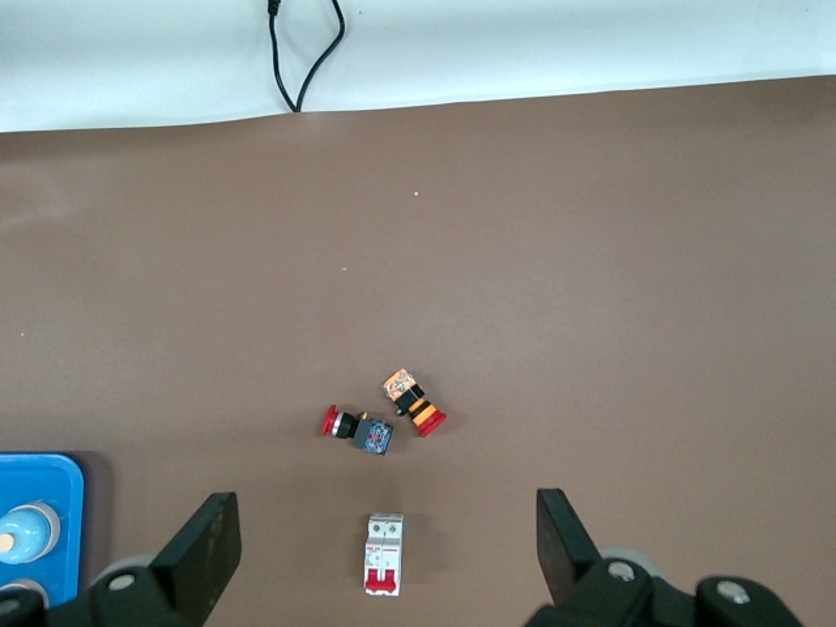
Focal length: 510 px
- the white circuit breaker at <382, 578> offset left or right of the fingertips: Left: 2.6 cm
- the white circuit breaker at <382, 578> along-axis offset from the jaw tips: 32.6 cm
- the white circuit breaker at <382, 578> offset above or below gripper aim (wrist camera): Down: 24.9 cm
